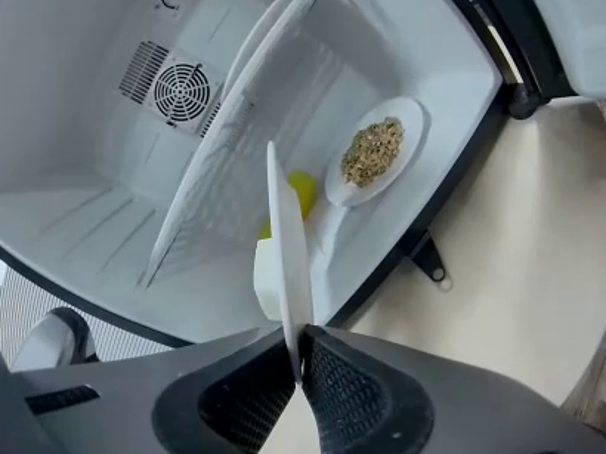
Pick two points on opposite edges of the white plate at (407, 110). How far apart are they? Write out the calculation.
True size ≈ 15.0 cm
Edges: (331, 203), (417, 103)
Size in pixels = √((417 - 331)² + (203 - 103)²) = 132 px
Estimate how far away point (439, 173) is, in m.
0.172
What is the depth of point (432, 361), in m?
0.064
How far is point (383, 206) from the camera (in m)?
0.208
